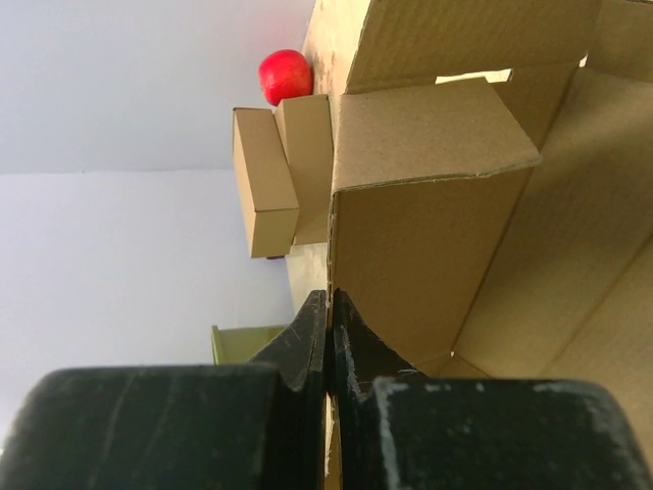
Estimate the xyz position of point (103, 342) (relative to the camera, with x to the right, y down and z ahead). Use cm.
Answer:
(-43.3, 17.1, 74.5)

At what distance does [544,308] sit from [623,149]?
85 millimetres

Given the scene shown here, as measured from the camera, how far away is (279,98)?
21.73 inches

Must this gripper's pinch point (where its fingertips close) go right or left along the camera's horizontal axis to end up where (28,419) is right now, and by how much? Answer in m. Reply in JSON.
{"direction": "left", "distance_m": 0.023}

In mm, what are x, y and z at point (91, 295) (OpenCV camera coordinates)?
(-466, 85, 761)

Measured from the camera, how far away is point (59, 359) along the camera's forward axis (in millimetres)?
716

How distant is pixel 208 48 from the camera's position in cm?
57.2

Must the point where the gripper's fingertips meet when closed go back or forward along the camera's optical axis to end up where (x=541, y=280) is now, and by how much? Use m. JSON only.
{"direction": "forward", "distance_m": 0.057}

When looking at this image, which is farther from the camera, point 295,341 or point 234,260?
point 234,260

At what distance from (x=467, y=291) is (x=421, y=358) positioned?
5.2 centimetres

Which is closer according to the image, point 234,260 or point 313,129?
point 313,129

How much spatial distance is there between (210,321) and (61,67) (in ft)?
1.62

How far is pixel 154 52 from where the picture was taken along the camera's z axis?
0.56m

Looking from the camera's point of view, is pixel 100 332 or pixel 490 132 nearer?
pixel 490 132

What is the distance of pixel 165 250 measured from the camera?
2.718 ft

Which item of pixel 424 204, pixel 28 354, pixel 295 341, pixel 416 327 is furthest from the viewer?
pixel 28 354

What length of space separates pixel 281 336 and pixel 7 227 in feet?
2.93

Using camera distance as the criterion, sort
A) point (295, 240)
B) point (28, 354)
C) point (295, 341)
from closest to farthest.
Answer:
point (295, 341) → point (295, 240) → point (28, 354)

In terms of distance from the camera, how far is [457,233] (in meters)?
0.19

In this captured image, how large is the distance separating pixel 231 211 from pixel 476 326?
2.426 ft

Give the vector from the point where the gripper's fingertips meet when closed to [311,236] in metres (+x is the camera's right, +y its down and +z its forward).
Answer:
(-0.027, -0.037, 0.352)

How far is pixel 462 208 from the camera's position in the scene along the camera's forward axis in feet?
0.59

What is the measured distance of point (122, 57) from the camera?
561 millimetres

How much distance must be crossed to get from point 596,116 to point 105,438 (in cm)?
19.9

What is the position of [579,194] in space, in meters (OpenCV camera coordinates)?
(0.111, -0.026, 0.181)

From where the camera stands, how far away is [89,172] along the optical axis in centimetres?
82.2

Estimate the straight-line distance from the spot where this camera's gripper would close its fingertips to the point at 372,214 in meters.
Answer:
0.04
